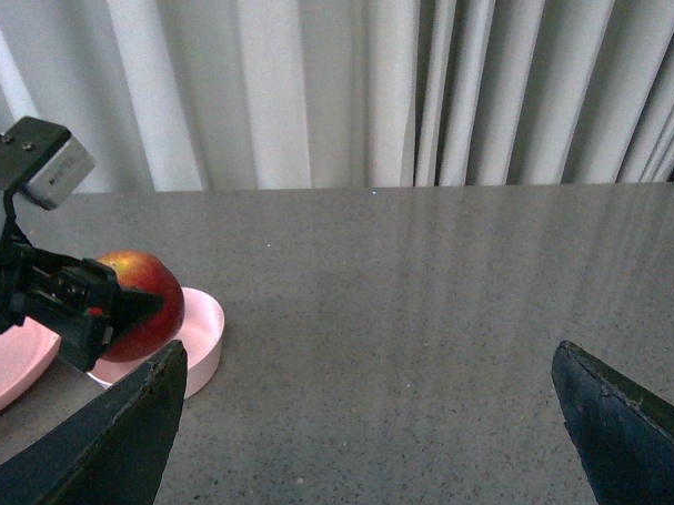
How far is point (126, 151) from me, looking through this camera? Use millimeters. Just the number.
734

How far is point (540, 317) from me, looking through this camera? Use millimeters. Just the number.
464

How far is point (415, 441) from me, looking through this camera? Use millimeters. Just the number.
343

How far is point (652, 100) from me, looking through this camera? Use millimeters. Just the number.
647

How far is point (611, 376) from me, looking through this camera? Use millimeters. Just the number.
86

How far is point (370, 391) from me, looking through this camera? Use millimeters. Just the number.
383

